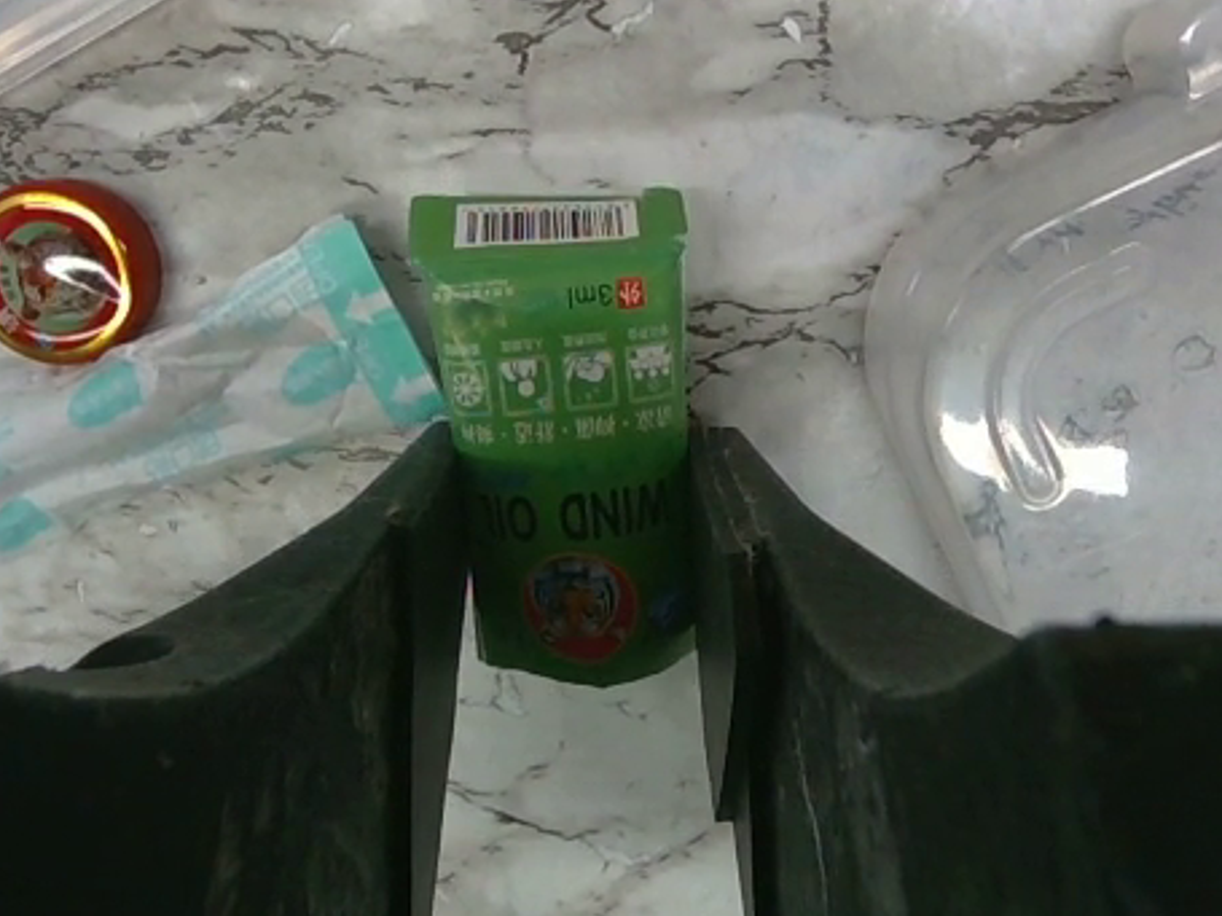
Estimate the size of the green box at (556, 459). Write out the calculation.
Real size ≈ 6.0 cm
Edge pixels: (547, 201), (564, 678)
Apparent size = √((564 − 547)² + (678 − 201)²) = 477 px
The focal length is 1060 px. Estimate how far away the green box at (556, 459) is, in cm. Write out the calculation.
Depth = focal length × real size / apparent size = 1060 × 6.0 / 477 = 13.3 cm
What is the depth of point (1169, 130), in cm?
14.1
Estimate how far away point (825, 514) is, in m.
0.155
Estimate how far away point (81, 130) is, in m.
0.147
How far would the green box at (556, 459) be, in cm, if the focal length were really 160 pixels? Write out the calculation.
Depth = focal length × real size / apparent size = 160 × 6.0 / 477 = 2.0 cm
